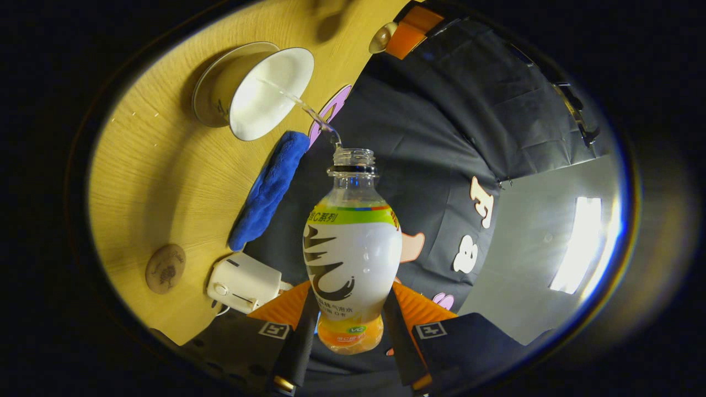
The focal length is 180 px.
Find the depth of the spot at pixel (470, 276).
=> 1.021 m
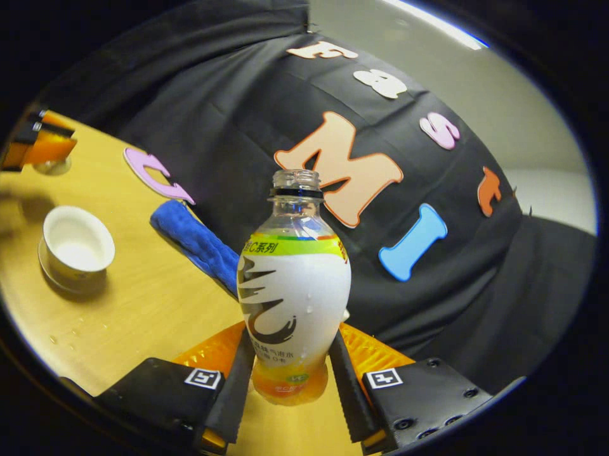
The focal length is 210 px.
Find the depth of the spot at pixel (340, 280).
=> 0.092 m
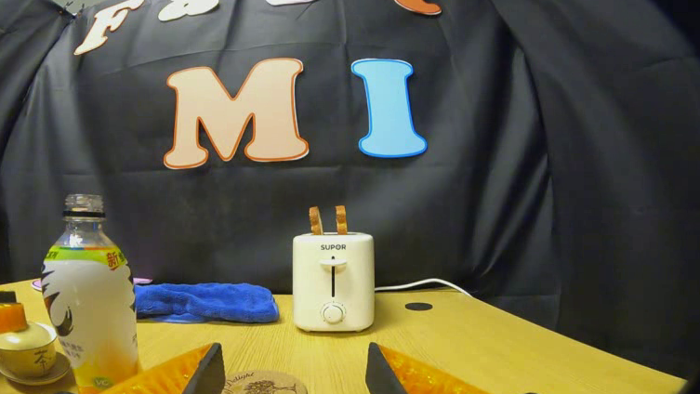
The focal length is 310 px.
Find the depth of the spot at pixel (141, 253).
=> 0.748 m
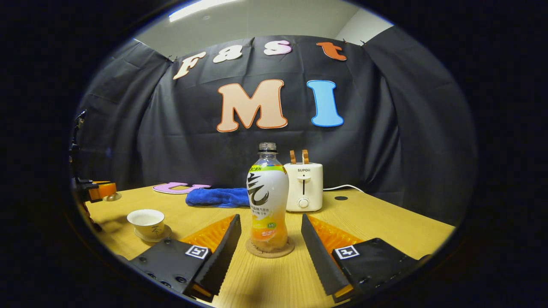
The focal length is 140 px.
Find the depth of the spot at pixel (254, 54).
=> 0.758 m
